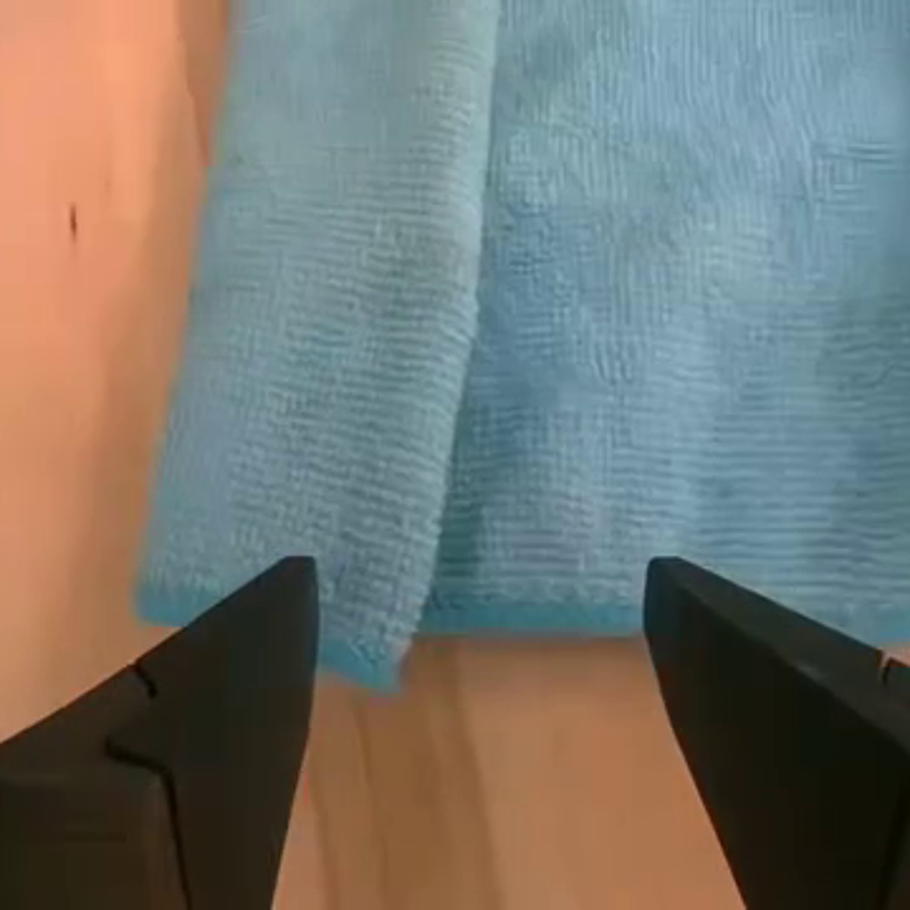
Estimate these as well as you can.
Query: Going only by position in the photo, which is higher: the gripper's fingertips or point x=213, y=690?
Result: the gripper's fingertips
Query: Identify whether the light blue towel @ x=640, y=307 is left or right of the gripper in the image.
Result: right
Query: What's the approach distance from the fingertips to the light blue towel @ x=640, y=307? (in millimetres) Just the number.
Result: 42
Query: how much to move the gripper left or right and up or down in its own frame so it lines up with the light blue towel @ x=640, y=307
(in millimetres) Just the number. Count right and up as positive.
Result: 26, 30
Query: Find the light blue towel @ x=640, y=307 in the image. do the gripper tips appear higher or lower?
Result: lower
